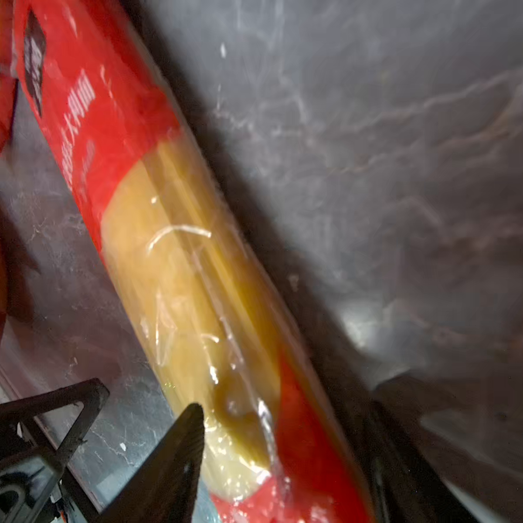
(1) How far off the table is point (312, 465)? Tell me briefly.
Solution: Relative to the table, the height of point (312, 465) is 2.4 centimetres.
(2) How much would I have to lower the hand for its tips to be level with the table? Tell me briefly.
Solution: The tool tip's height over the table is 2.0 centimetres.
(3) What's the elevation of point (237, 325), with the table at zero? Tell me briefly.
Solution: Relative to the table, the height of point (237, 325) is 2.3 centimetres.
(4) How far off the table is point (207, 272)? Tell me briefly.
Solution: Point (207, 272) is 2.4 centimetres above the table.
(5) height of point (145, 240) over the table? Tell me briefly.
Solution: Point (145, 240) is 2.8 centimetres above the table.
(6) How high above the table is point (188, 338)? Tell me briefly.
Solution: Measured up from the table, point (188, 338) is at 2.8 centimetres.
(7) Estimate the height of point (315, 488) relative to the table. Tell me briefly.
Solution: Measured up from the table, point (315, 488) is at 2.5 centimetres.
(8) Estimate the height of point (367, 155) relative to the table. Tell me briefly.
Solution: Measured up from the table, point (367, 155) is at 0.0 centimetres.
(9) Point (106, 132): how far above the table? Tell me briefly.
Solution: Relative to the table, the height of point (106, 132) is 2.7 centimetres.
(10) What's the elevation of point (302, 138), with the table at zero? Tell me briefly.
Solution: Measured up from the table, point (302, 138) is at 0.0 centimetres.
